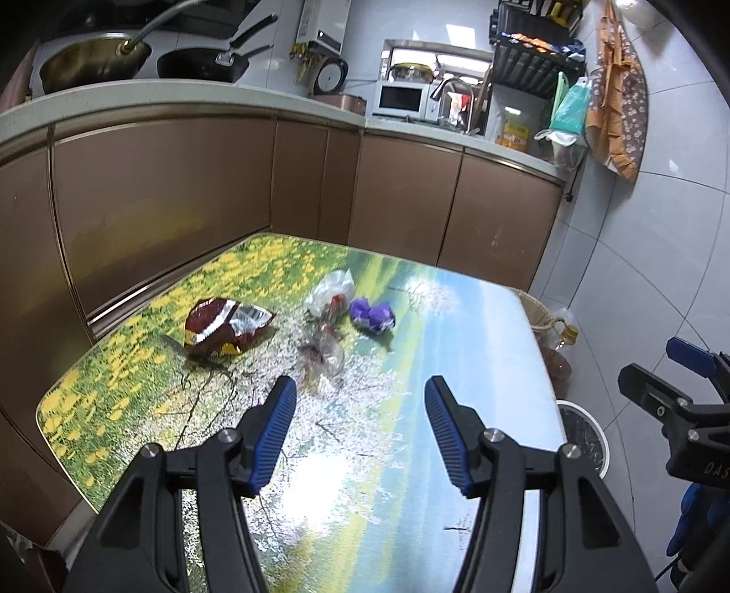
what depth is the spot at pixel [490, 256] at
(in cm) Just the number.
114.0
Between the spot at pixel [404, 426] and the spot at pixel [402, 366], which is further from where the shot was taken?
spot at pixel [402, 366]
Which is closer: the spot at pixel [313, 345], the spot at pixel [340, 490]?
spot at pixel [340, 490]
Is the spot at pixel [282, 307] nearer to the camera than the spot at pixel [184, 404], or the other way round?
spot at pixel [184, 404]
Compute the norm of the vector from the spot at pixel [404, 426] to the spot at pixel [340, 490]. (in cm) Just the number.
8.8
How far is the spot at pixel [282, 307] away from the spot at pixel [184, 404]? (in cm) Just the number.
19.6
